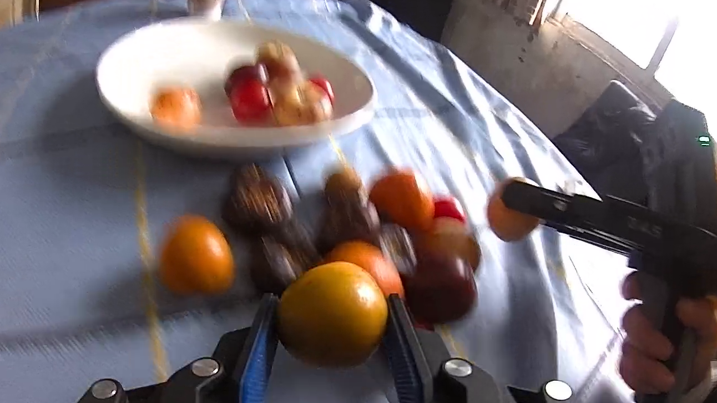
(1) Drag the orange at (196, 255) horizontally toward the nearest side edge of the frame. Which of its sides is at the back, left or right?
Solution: Right
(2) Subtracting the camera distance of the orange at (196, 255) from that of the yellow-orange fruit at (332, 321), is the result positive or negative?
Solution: Negative
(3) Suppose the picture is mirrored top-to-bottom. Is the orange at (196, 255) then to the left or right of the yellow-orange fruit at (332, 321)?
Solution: Left
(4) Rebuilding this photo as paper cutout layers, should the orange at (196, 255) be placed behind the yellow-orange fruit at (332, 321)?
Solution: Yes
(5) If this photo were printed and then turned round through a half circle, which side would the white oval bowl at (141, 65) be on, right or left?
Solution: Right
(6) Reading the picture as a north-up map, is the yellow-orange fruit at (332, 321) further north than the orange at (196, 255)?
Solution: No
